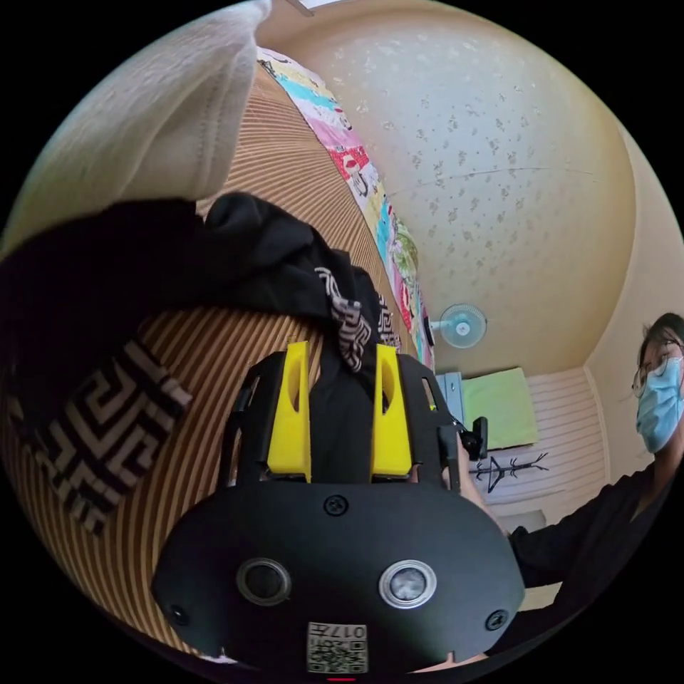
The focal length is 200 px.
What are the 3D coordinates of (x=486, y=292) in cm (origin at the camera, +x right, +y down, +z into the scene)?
(124.7, -50.0, 148.7)

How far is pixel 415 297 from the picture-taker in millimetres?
1363

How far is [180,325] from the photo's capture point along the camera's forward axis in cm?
12.2

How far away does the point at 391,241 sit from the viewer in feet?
3.179

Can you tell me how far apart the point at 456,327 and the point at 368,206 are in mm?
1221

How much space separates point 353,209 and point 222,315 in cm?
51.9

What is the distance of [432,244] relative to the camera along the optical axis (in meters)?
1.296

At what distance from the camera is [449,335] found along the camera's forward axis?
1551 mm

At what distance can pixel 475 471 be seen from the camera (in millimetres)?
1859

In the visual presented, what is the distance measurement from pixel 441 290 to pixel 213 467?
1.853m

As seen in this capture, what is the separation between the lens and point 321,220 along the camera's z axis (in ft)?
1.105

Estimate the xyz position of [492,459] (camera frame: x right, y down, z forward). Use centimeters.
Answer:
(178.3, 135.0, 182.6)

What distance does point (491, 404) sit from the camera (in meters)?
2.091

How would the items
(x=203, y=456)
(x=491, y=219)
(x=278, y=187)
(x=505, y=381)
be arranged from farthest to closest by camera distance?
1. (x=505, y=381)
2. (x=491, y=219)
3. (x=278, y=187)
4. (x=203, y=456)

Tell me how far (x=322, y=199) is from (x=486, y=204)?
4.385 feet

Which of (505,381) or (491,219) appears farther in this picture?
(505,381)

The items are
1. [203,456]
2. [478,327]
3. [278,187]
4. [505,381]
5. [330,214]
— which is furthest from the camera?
[505,381]

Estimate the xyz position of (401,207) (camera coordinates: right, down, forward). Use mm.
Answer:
(376, -956, 1132)

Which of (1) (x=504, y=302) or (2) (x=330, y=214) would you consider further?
(1) (x=504, y=302)

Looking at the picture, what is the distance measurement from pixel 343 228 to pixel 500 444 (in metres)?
2.666

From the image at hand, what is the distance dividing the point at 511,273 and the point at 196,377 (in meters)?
1.995

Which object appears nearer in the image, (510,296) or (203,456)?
(203,456)

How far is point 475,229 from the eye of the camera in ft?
3.637
